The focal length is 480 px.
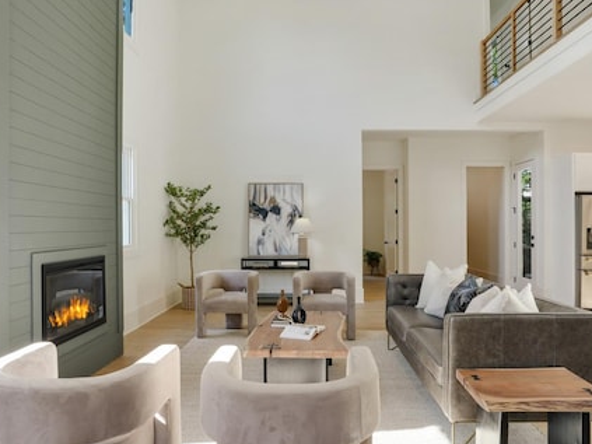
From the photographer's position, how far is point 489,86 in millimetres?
7257

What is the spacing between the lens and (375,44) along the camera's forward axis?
24.6ft

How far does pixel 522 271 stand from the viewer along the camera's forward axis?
25.9 ft

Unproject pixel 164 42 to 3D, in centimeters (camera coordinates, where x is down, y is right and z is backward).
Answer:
(-260, -190, -699)

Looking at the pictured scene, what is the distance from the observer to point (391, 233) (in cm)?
1077

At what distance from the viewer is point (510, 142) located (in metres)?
8.33

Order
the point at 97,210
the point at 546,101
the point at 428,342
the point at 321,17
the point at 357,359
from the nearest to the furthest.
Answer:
the point at 357,359 < the point at 428,342 < the point at 97,210 < the point at 546,101 < the point at 321,17

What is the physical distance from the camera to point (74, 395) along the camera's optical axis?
1.64 metres

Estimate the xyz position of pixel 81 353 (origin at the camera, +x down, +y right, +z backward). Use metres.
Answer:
(1.01, -1.63, -3.74)

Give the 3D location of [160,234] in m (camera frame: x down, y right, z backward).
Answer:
(0.17, -1.90, -6.81)

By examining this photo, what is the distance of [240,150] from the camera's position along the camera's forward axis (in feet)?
25.1

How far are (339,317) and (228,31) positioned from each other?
5407 millimetres

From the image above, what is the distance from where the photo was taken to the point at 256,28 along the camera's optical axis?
7.59m

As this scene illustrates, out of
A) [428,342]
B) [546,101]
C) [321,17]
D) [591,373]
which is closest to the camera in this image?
[591,373]

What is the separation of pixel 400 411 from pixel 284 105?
545cm

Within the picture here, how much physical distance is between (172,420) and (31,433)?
23.2 inches

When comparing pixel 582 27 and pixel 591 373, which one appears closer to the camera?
pixel 591 373

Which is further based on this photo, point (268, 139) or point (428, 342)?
point (268, 139)

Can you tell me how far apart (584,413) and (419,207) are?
6338mm

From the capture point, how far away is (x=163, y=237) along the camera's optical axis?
6.93 meters

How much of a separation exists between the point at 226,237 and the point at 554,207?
5.07 metres

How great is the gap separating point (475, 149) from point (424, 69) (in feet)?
6.04

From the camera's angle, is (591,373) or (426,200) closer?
(591,373)
